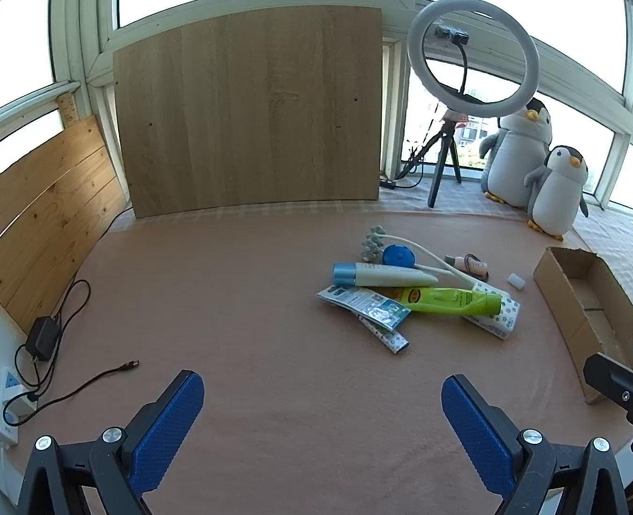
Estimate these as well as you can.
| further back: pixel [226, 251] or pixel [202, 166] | Pixel [202, 166] |
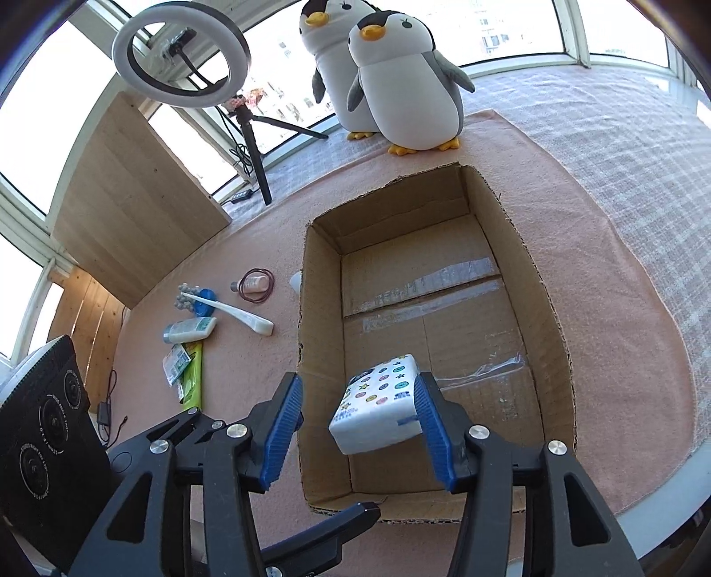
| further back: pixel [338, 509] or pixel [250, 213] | Pixel [250, 213] |
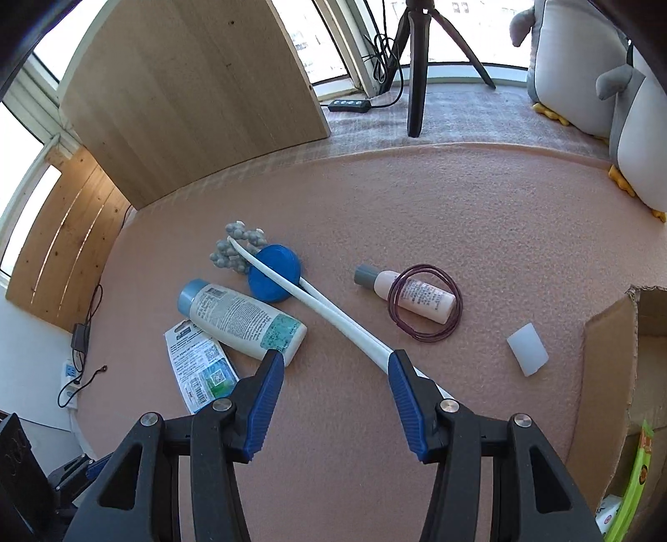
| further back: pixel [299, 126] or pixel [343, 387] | Pixel [299, 126] |
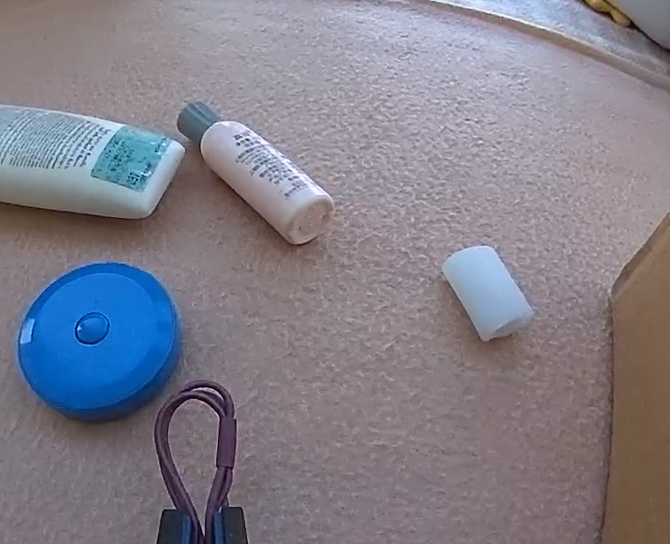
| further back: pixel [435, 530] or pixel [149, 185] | Pixel [149, 185] |
